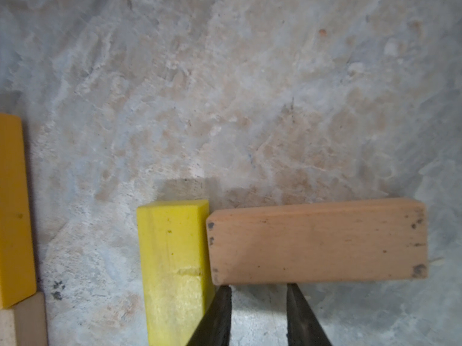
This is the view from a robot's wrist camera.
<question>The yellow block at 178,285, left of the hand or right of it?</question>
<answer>left</answer>
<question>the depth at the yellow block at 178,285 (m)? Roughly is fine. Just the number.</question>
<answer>0.09</answer>
